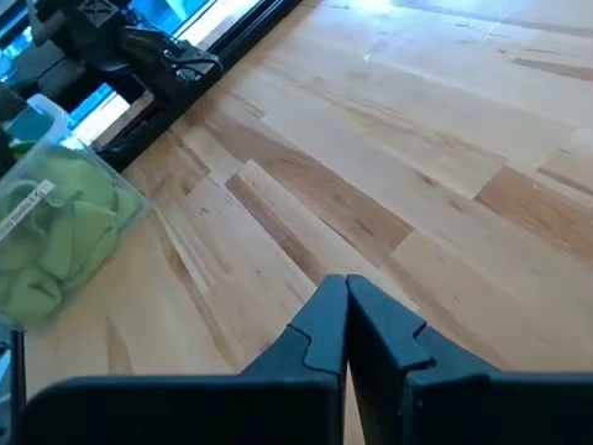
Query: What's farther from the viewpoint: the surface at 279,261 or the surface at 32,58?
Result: the surface at 32,58
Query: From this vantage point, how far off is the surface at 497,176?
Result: around 30.3 centimetres
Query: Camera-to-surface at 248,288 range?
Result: around 36.9 centimetres
